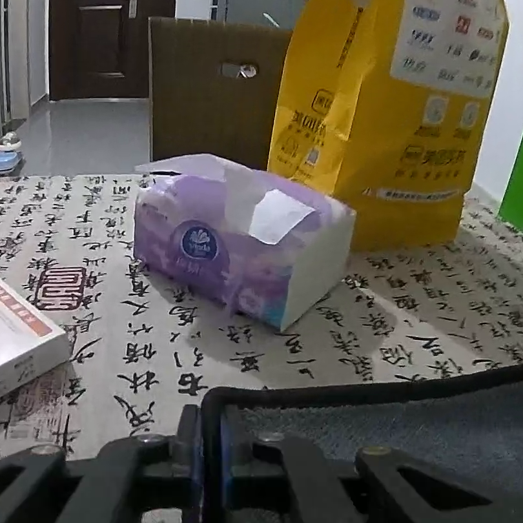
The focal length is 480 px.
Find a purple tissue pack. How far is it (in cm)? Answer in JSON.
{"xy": [258, 241], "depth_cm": 27.5}
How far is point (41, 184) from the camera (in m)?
0.49
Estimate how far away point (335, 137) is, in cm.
35.2
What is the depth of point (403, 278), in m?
0.37
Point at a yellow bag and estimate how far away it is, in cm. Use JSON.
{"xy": [401, 31], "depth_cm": 28.4}
